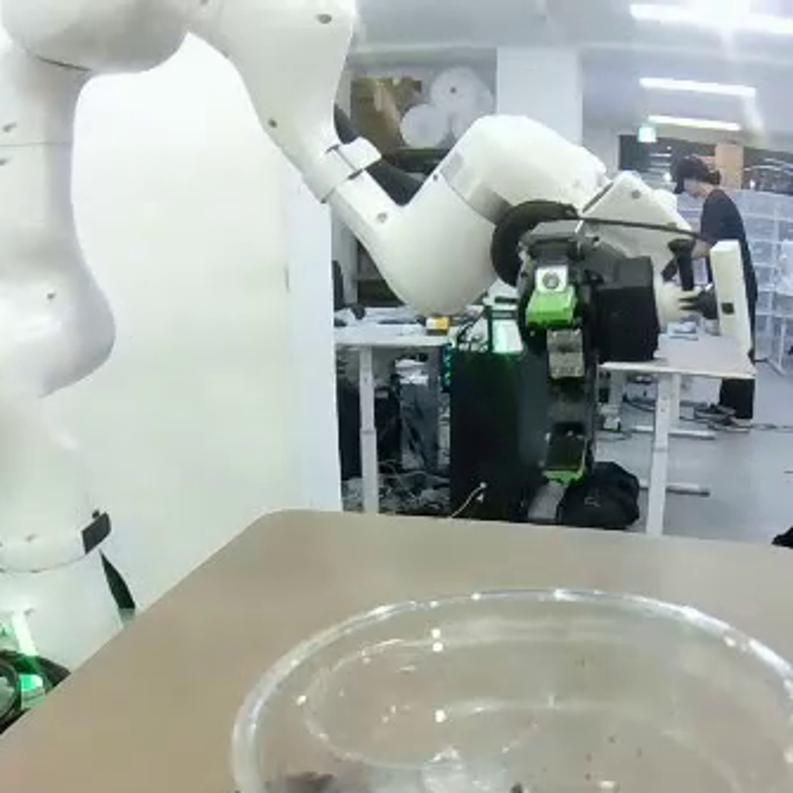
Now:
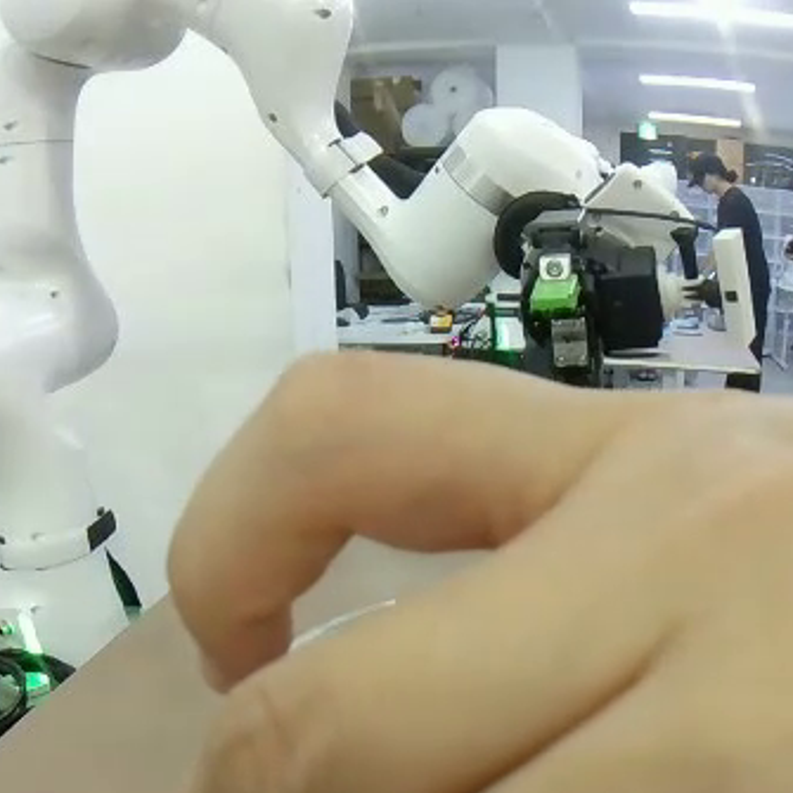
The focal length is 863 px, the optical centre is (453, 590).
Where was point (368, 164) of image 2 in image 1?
[366, 170]
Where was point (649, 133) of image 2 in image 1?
[649, 136]
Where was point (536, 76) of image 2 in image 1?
[536, 79]
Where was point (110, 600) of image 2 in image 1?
[104, 602]
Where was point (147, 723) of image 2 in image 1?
[141, 727]
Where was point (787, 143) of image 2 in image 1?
[787, 148]
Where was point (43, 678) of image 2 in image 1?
[37, 680]
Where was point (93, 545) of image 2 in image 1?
[88, 547]
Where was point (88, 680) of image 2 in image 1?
[84, 681]
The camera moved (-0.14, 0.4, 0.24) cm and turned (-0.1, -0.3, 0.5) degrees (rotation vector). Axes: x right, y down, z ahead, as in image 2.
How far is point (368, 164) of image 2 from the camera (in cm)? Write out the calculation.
Match in image 1: (366, 170)
Lens distortion: too large to triangulate
Estimated depth ≈ 66.6 cm
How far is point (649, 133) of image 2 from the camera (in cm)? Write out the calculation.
Match in image 1: (649, 136)
Lens distortion: too large to triangulate
Estimated depth ≈ 465.8 cm
